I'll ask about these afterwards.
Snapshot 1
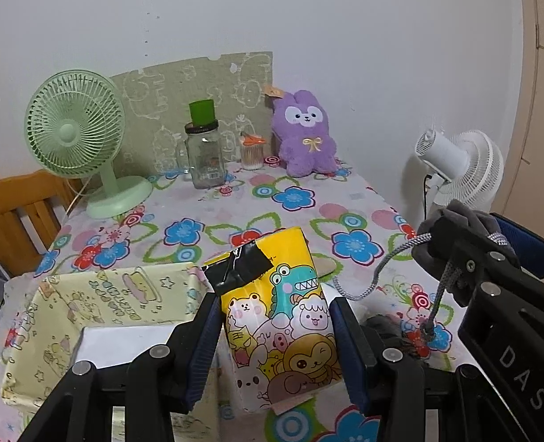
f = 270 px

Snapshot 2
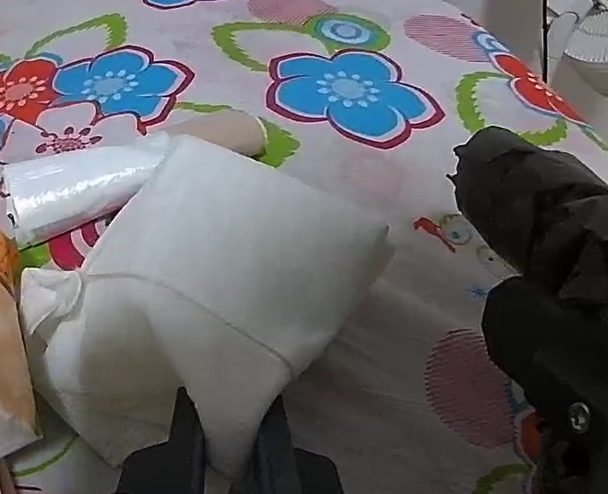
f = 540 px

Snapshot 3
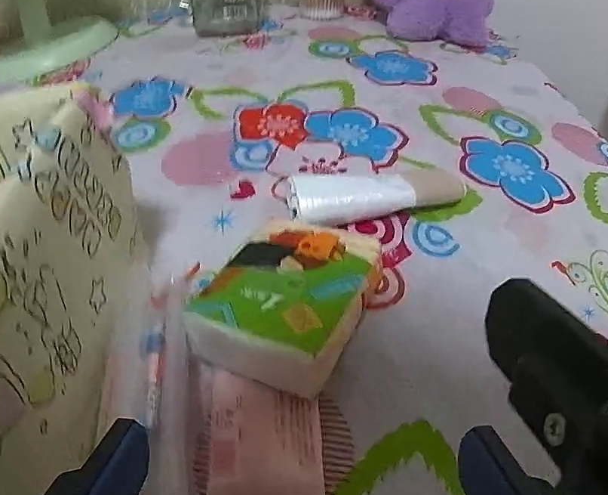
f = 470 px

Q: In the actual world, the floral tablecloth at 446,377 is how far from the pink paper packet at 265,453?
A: around 0.079 m
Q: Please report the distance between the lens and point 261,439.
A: around 0.147 m
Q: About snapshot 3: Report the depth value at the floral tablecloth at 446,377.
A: around 0.175 m
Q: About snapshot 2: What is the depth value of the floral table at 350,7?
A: around 0.315 m
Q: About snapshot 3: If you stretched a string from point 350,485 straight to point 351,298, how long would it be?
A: around 0.066 m
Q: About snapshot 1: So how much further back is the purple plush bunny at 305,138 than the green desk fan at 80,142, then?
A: around 0.201 m
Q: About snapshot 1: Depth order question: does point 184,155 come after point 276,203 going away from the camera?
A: yes
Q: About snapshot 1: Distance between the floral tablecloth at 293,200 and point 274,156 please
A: around 0.241 m
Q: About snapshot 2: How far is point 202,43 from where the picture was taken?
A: around 0.269 m
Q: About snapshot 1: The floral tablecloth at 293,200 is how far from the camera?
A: around 0.520 m
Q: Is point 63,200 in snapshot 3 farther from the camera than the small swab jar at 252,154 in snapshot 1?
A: no
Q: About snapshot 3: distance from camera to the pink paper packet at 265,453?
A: around 0.144 m
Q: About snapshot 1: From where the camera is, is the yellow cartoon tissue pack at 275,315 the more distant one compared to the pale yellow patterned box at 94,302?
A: no
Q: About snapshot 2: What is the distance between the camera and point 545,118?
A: around 0.246 m
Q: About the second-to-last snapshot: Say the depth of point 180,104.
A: around 0.227 m
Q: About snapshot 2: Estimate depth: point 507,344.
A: around 0.100 m
